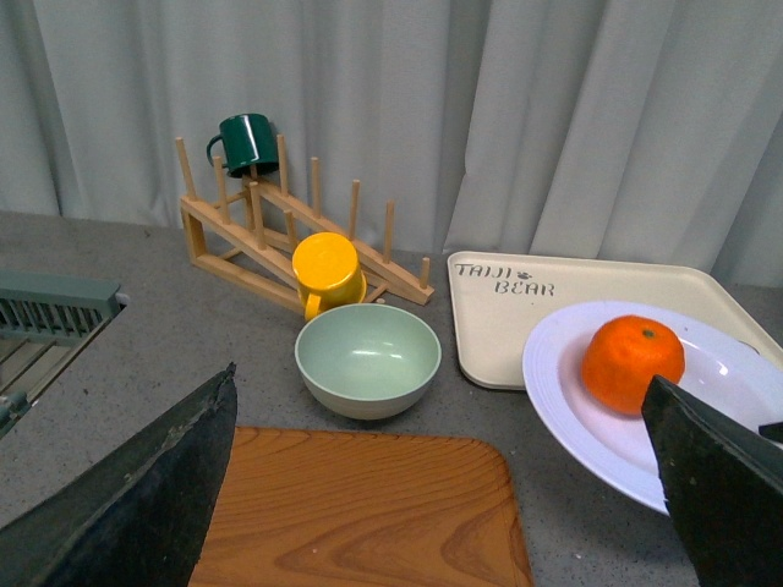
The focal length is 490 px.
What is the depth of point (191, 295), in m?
0.622
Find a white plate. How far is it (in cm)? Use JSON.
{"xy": [727, 373], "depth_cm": 44.9}
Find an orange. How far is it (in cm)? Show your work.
Location: (631, 349)
Opposite edges: (596, 398), (667, 327)
Size in the image = √((667 - 596)² + (398 - 327)²) = 100 px
True size ≈ 8.5 cm
Distance from the camera = focal length · true size / size in the image = 490 · 8.5 / 100 = 41.6 cm
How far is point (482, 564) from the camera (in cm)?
34.1
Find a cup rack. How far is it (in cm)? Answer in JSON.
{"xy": [204, 213], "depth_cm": 60.6}
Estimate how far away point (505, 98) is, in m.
0.600
